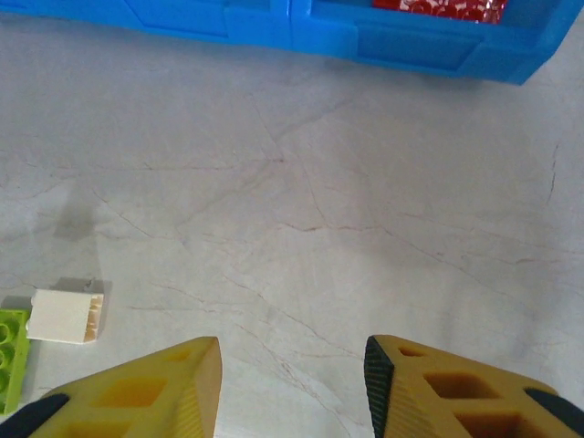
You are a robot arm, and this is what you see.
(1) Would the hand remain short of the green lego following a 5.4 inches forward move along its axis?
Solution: no
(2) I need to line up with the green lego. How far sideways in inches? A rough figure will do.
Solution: left: 7
